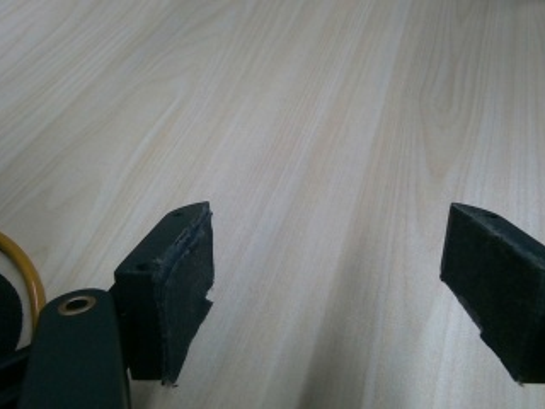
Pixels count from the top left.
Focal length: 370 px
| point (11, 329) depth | 12.8 cm |
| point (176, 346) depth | 7.7 cm |
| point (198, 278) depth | 9.2 cm |
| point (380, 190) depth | 18.6 cm |
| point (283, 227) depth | 17.7 cm |
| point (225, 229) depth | 17.9 cm |
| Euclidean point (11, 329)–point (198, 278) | 8.1 cm |
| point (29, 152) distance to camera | 21.5 cm |
